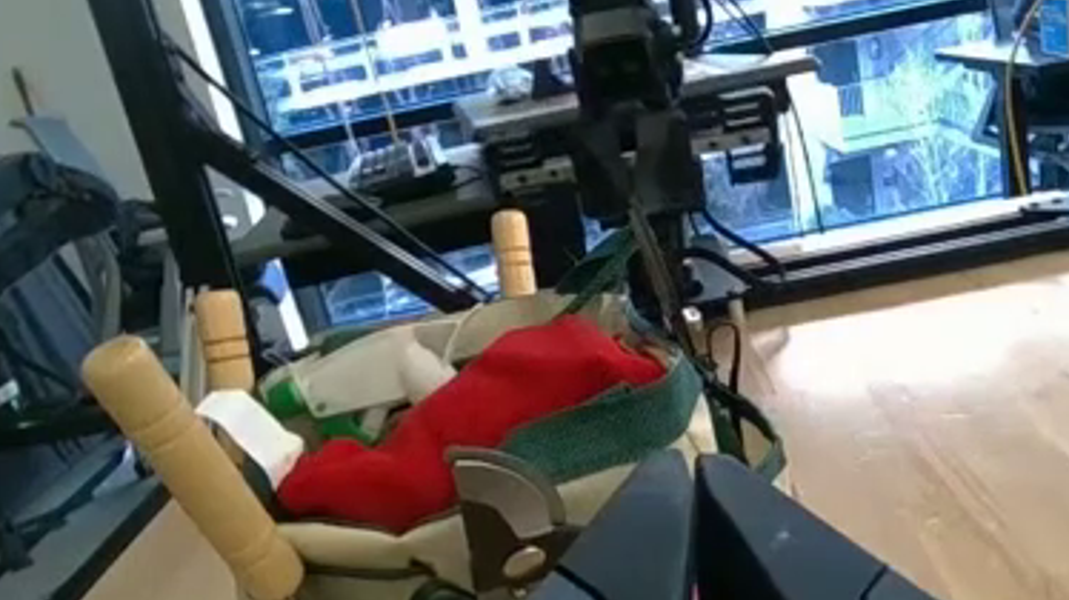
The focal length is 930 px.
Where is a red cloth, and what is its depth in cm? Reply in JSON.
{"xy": [555, 364], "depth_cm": 29.9}
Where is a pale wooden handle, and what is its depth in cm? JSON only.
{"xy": [218, 301], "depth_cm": 35.4}
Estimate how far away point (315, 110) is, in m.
3.852
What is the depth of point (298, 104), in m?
3.846
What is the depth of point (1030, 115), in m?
2.569
